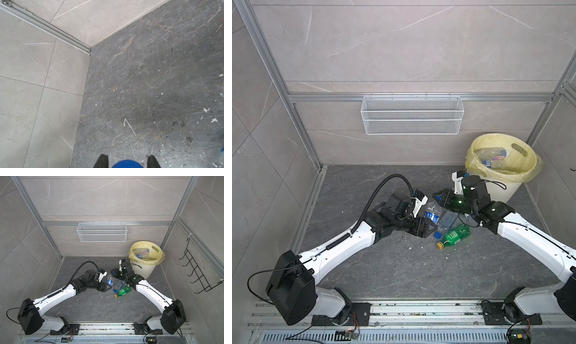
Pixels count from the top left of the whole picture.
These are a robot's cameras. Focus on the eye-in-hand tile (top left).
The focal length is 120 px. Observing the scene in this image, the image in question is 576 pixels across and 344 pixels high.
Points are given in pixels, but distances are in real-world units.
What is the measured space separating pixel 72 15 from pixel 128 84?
41.2cm

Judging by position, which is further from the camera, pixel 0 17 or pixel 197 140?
pixel 0 17

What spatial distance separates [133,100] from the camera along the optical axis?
0.41 meters

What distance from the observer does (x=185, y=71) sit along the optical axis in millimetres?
294

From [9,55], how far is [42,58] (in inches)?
4.85

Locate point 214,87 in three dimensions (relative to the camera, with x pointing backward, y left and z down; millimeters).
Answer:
(-236, -220, 8)

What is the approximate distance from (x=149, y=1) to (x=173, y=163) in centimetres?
49.0

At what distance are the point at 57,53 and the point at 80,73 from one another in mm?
155

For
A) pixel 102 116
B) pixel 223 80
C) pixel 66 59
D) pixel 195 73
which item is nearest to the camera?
pixel 223 80

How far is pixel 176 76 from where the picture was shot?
0.31 meters

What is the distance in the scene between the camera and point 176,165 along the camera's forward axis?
0.25 m

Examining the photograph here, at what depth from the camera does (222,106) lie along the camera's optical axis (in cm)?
21.7

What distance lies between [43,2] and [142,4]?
0.41 meters

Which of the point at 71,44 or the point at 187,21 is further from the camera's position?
the point at 71,44

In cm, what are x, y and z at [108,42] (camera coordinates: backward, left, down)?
(-62.9, 1.2, -19.0)

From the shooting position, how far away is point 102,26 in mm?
629

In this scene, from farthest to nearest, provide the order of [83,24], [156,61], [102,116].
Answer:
[83,24], [102,116], [156,61]

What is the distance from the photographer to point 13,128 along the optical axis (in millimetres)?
582

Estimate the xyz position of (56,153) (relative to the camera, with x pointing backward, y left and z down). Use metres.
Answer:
(-0.666, 0.287, 0.342)

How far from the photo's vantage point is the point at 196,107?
0.831 feet

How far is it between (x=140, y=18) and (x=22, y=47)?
1.812 ft

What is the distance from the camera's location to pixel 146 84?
381 millimetres
